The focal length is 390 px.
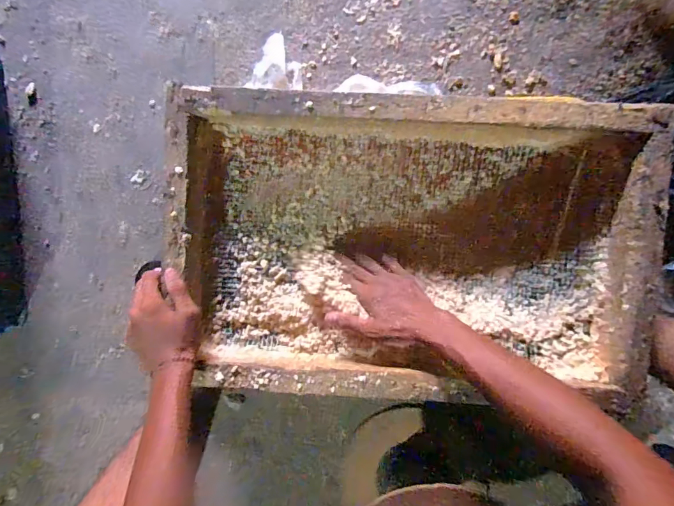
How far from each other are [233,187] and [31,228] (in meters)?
0.536

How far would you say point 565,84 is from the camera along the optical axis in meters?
0.725

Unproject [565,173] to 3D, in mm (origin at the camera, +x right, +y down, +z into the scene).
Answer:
(308, -107, 531)

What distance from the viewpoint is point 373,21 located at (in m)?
0.744

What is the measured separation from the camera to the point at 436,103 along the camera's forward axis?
1.588 ft

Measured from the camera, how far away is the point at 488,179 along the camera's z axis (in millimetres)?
555

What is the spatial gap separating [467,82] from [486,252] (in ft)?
1.176

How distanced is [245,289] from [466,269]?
1.074 feet

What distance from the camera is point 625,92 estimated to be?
0.703 meters

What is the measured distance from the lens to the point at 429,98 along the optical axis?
481 mm

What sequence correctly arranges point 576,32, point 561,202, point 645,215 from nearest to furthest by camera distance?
1. point 645,215
2. point 561,202
3. point 576,32

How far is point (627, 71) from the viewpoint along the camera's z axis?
2.311 feet

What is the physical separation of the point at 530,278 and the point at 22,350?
100.3cm

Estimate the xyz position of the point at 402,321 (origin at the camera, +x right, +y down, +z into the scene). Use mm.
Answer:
(84, 88, 503)

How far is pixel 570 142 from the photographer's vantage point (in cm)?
51.7

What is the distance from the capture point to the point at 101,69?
76.8 cm

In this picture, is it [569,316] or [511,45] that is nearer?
[569,316]

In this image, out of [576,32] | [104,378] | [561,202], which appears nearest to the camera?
[561,202]

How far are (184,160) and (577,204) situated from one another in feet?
1.727

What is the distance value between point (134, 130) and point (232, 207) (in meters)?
0.368

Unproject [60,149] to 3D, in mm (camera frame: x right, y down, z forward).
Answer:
(-554, -206, 784)

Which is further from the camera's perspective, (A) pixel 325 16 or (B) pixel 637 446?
(A) pixel 325 16

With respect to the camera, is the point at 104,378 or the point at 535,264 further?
the point at 104,378
